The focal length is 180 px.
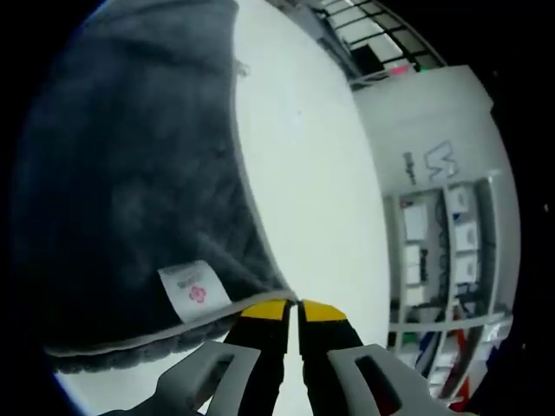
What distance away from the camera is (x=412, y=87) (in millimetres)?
1665

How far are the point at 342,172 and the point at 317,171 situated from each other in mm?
157

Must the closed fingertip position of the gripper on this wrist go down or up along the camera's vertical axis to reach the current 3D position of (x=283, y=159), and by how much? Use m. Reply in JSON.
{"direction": "up", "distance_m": 0.158}

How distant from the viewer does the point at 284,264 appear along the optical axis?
290 millimetres

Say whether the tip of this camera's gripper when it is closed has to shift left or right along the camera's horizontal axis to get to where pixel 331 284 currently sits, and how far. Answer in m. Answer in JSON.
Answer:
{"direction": "right", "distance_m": 0.089}

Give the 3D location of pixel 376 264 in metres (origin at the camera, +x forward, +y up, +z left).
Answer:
(0.688, -0.203, -0.371)

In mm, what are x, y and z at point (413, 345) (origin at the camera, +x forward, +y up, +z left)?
(1559, -1714, -1664)

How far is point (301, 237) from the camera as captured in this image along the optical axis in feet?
1.09

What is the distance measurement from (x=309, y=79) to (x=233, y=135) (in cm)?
45.2

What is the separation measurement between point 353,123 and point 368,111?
1999 millimetres

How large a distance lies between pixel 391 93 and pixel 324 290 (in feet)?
9.28

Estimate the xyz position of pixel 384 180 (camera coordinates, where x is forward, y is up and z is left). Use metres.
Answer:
(2.193, 0.471, -1.292)

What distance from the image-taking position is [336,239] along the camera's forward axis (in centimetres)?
43.2

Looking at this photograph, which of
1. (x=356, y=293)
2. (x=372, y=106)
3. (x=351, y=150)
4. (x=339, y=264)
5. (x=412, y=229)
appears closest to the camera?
(x=339, y=264)

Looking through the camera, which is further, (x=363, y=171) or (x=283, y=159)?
(x=363, y=171)

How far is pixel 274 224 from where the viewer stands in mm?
286

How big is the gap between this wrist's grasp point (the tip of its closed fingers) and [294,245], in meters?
0.19

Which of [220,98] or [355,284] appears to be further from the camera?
[355,284]

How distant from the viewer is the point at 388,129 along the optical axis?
81.83 inches

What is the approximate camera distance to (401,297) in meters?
1.70

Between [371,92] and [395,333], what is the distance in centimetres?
328.2

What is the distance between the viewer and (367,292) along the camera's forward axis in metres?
0.57

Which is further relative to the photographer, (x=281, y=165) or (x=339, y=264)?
(x=339, y=264)

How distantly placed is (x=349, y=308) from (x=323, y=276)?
0.19m

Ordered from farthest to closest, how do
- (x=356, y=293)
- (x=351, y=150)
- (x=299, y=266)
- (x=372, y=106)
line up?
(x=372, y=106) → (x=351, y=150) → (x=356, y=293) → (x=299, y=266)

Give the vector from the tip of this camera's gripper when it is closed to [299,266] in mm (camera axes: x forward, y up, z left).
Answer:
(189, -33, -10)

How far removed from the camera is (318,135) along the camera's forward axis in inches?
17.77
